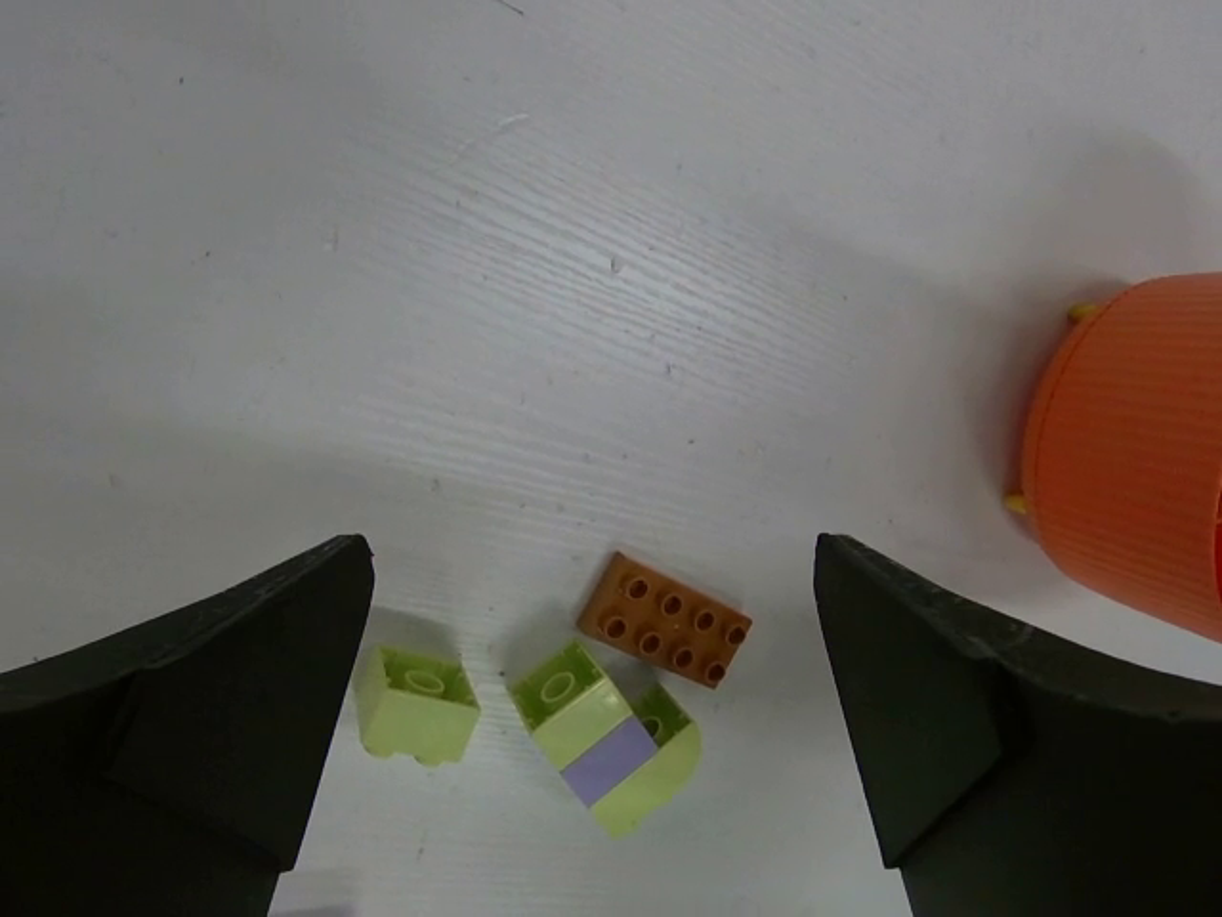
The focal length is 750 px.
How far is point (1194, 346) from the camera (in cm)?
26.5
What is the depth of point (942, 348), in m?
0.313
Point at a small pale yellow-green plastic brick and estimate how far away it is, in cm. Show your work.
Position in the image: (417, 707)
Edge pixels: (358, 695), (475, 723)
Size in the image = √((475 - 358)² + (723 - 695)²) = 120 px
Real size ≈ 3.8 cm
Depth = focal length · real size / size in the image = 750 · 3.8 / 120 = 23.8 cm
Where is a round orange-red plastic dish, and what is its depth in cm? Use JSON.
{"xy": [1121, 440], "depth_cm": 27.8}
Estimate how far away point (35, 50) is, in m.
0.186
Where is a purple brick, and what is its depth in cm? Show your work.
Position in the image: (625, 746)
Edge pixels: (573, 791), (646, 732)
Size in the image = √((646 - 573)² + (791 - 732)²) = 94 px
Real size ≈ 3.1 cm
Depth = focal length · real size / size in the image = 750 · 3.1 / 94 = 24.7 cm
